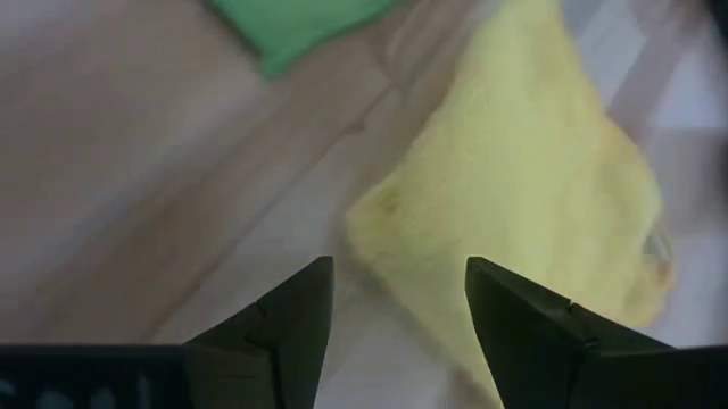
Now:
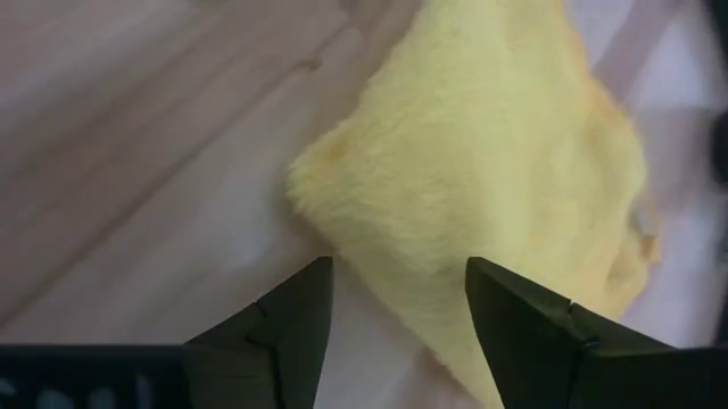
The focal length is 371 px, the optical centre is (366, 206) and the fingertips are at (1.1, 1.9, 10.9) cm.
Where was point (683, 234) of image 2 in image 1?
[702, 259]
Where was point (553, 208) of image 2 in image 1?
[572, 240]
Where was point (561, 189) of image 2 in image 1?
[578, 221]
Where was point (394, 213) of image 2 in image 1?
[432, 251]
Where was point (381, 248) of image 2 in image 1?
[419, 277]
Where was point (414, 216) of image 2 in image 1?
[448, 254]
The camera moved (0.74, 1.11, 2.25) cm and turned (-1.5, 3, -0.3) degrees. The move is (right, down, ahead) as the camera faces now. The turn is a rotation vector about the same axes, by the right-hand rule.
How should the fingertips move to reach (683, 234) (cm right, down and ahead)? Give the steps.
Same point in image 1: (702, 259)
Lens distortion: small
Without the rotation = (702, 259) rotated by (1.5, -3, 0.3) degrees = (667, 249)
Parallax in x = 667 - 683 = -16 px
Pixels from centre = 667 - 366 = 301 px
Depth = (focal length * move right - pixels from centre * move ahead) / parallax = (371 * 0.74 - 301 * 2.25) / (-16) = (274.54 - 677.25) / (-16) = -402.71 / (-16) = 25.2 cm
Right of the camera: about 21.9 cm
Down from the camera: about 1.9 cm
From the fingertips = (right, down, depth) - fingertips = (21.9, 1.9, 25.2) - (1.1, 1.9, 10.9) = (20.8, 0.0, 14.3) cm
Between the fingers? no
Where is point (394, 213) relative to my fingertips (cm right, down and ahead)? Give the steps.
Same point in image 1: (432, 251)
Lens distortion: small
Without the rotation = (432, 251) rotated by (1.5, -3, 0.3) degrees = (412, 241)
Parallax in y = 241 - 213 = 28 px
Pixels from centre = 241 - 206 = 35 px
Depth = (focal length * move down - pixels from centre * move ahead) / parallax = (371 * 1.11 - 35 * 2.25) / 28 = (411.81 - 78.75) / 28 = 333.06 / 28 = 11.9 cm
Right of the camera = (x - centre x) * depth / focal length = (394 - 366) * 11.9 / 371 = 0.9 cm
Down from the camera = (y - centre y) * depth / focal length = (213 - 206) * 11.9 / 371 = 0.2 cm
From the fingertips = (right, down, depth) - fingertips = (0.9, 0.2, 11.9) - (1.1, 1.9, 10.9) = (-0.2, -1.7, 1.0) cm
Between the fingers? maybe
